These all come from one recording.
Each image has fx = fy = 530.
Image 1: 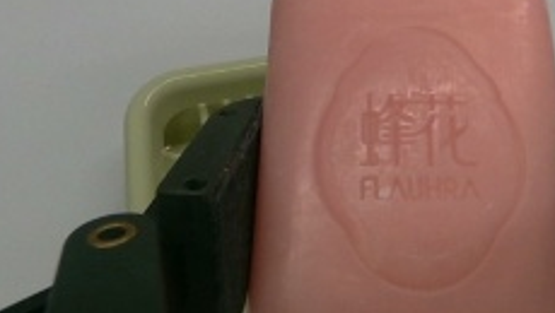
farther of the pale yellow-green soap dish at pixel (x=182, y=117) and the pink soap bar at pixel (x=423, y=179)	The pale yellow-green soap dish
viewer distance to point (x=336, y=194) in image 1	0.08 m
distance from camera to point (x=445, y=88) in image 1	0.08 m
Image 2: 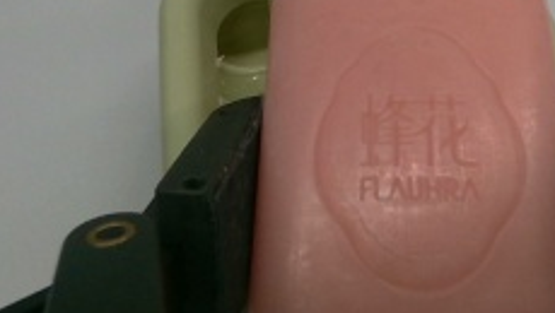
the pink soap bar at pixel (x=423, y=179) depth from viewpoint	0.08 m
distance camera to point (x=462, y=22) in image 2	0.08 m
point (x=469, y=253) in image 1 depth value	0.07 m
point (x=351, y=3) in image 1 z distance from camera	0.09 m
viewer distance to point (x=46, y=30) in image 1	0.24 m
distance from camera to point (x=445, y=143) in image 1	0.08 m
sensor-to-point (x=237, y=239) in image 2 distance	0.08 m
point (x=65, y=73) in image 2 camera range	0.15 m
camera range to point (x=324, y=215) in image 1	0.08 m
